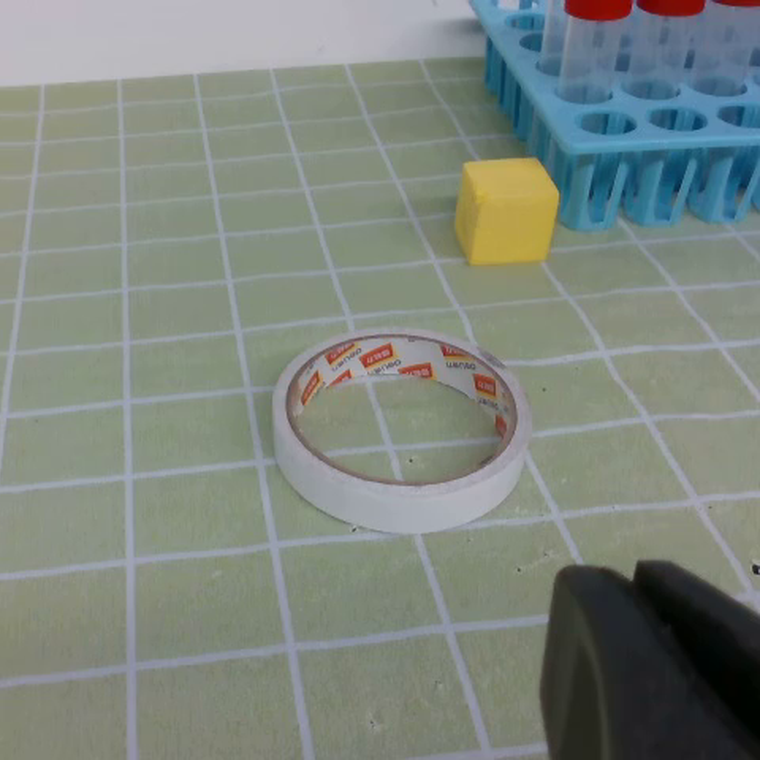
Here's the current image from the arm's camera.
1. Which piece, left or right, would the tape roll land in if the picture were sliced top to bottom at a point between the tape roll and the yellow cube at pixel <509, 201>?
Left
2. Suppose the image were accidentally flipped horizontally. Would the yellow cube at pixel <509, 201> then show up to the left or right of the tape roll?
Left
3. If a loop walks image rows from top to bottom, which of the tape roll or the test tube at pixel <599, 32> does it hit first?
The test tube
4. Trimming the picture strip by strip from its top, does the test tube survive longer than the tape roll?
No
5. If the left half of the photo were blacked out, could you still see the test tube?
Yes
